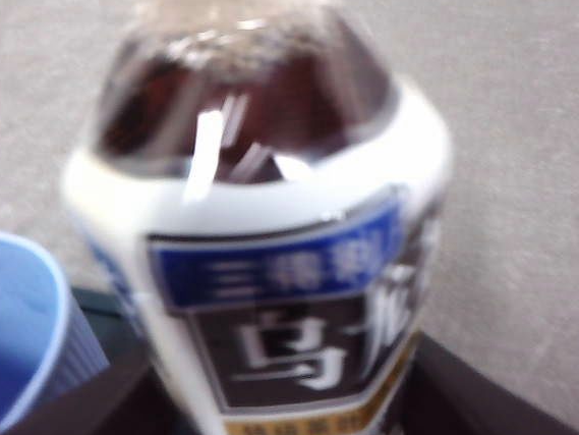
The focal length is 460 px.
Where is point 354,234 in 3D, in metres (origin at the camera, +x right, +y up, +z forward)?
(0.015, -0.004, 0.104)

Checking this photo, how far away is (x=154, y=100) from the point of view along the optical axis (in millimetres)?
95

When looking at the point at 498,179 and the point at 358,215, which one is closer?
the point at 358,215

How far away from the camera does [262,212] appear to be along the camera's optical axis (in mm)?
76

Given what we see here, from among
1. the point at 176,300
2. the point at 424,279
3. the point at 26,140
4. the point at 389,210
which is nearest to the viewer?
the point at 176,300

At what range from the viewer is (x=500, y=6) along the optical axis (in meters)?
0.45

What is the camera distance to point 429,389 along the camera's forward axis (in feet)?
0.29

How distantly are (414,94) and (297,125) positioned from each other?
0.902 ft

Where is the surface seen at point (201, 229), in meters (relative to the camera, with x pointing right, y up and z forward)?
(-0.013, -0.002, 0.069)

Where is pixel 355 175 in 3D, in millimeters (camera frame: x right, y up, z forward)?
(22, 14, 150)

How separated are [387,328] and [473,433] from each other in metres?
0.02

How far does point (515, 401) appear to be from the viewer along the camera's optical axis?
0.08 m

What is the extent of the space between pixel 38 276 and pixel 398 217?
0.15 metres

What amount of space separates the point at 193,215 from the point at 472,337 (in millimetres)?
196

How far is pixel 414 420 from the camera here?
9.9cm

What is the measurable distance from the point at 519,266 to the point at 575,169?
0.09 m

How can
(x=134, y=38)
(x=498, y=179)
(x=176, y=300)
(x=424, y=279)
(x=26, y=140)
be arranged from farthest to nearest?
(x=134, y=38), (x=26, y=140), (x=498, y=179), (x=424, y=279), (x=176, y=300)

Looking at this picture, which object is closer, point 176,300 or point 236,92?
point 176,300

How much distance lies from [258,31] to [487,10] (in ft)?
1.37

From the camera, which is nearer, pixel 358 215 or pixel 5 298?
pixel 358 215

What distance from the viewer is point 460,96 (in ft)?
1.17

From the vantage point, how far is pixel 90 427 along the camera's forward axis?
7.2 centimetres

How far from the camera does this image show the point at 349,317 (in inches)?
2.39
